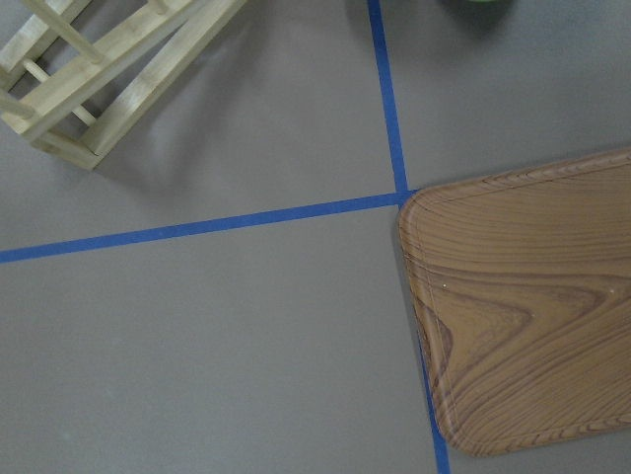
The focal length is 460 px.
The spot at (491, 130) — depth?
378 mm
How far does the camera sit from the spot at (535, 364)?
357 mm
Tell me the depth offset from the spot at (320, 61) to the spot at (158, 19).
-67 mm
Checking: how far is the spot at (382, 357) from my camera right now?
374 mm
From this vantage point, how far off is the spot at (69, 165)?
389 mm
